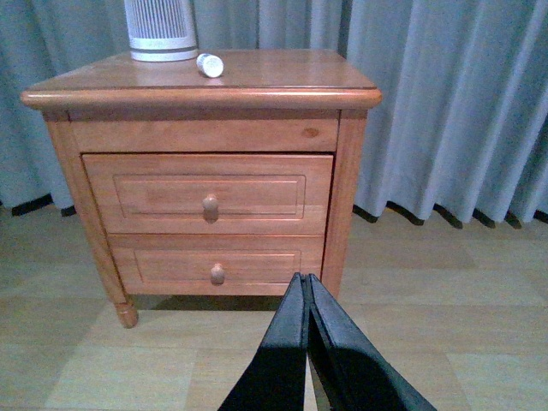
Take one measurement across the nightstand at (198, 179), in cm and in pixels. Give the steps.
Physical size ≈ 45.2 cm
Edge pixels: (73, 199), (359, 154)
Apparent size = √((359 − 73)² + (199 − 154)²) = 290 px
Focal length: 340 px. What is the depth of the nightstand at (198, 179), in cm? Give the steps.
Distance = focal length × physical size ÷ apparent size = 340 × 45.2 ÷ 290 = 53.0 cm
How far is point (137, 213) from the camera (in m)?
0.56
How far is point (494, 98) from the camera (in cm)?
84.7
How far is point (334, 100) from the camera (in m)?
0.45
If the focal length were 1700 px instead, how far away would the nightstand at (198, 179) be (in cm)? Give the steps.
Distance = focal length × physical size ÷ apparent size = 1700 × 45.2 ÷ 290 = 265.0 cm
